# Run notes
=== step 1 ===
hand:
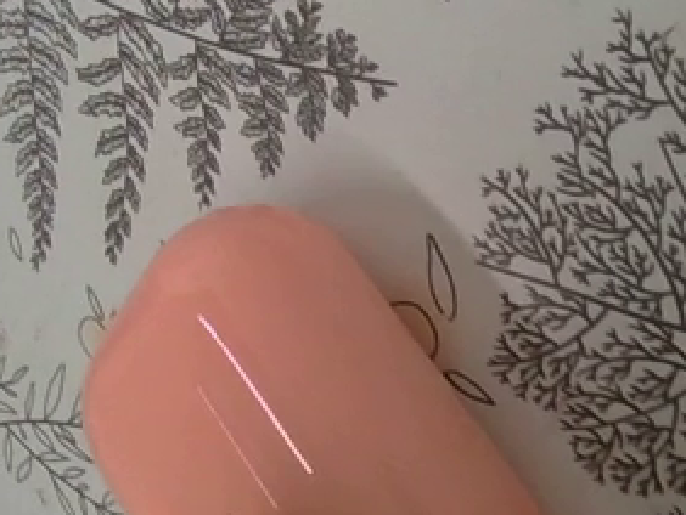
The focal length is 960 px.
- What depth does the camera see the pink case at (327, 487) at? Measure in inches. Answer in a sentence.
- It's roughly 3.9in from the lens.
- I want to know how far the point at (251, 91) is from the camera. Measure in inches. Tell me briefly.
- Depth: 4.7in.
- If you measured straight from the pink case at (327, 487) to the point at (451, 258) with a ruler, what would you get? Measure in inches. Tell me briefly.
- Just about 1.1in.
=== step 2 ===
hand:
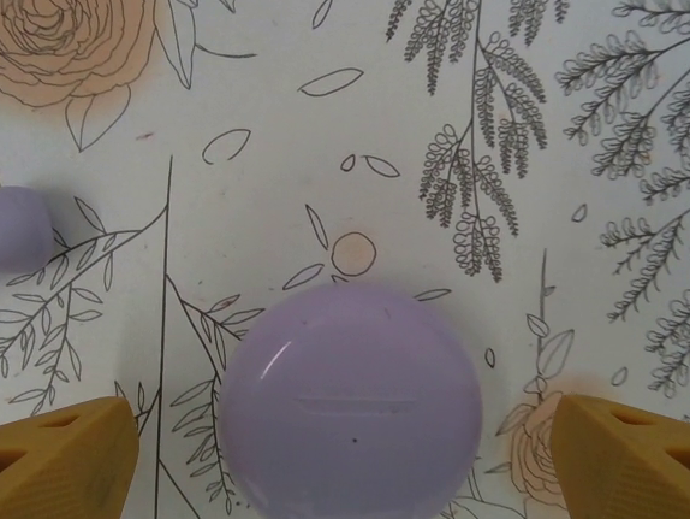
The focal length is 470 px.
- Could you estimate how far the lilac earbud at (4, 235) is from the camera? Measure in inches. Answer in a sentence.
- I'd say 3.4in.
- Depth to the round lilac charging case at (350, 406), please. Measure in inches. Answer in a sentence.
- It's 3.3in away.
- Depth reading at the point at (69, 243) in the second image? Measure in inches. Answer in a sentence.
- Its depth is about 3.8in.
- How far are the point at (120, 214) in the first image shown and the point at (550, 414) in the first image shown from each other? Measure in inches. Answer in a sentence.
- That's roughly 2.7in.
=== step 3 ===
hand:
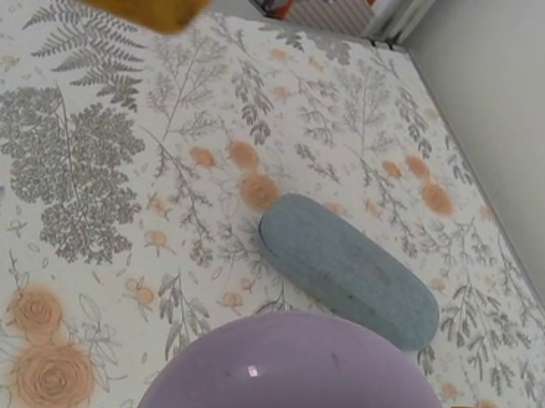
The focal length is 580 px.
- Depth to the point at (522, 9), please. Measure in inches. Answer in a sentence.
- Its depth is about 26.3in.
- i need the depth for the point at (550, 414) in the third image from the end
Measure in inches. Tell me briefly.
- About 4.0in from the camera.
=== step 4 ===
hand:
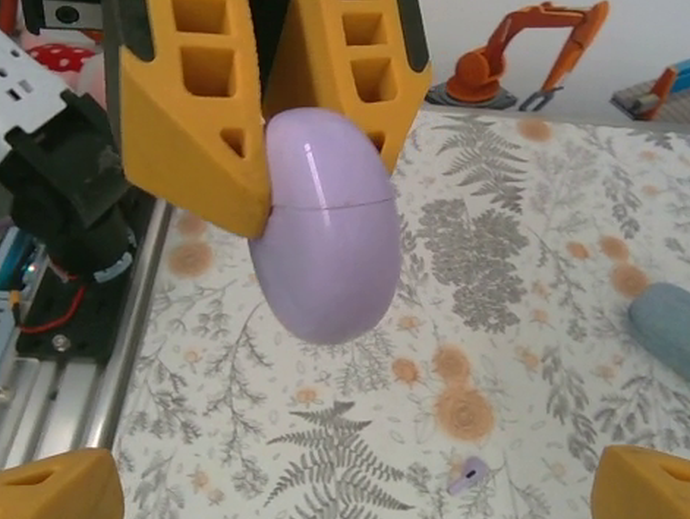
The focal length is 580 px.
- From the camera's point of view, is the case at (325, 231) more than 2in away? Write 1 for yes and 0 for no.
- 1
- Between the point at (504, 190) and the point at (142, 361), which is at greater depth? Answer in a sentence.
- The point at (504, 190) sits farther back.
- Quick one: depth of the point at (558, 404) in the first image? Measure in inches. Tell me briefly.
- 3.9in.
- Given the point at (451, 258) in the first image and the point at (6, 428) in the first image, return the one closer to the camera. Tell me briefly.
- The point at (451, 258) in the first image.
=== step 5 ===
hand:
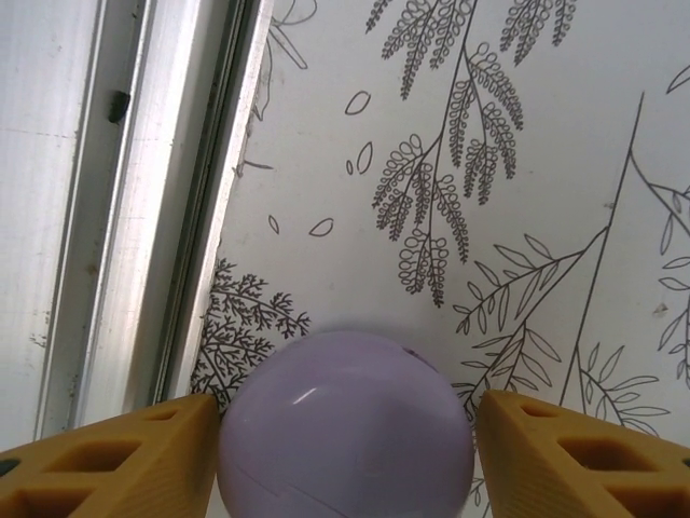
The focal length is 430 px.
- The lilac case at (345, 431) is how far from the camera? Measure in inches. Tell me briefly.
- Looks like 2.9in.
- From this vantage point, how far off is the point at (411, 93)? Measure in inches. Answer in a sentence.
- The camera is 3.2in from the point at (411, 93).
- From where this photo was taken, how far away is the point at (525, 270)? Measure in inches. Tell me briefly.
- About 3.4in.
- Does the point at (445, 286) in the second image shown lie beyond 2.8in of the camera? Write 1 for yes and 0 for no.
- 1
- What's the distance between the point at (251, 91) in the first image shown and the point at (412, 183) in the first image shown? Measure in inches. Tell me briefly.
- About 1.0in apart.
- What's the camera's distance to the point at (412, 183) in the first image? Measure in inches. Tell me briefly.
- 4.2in or so.
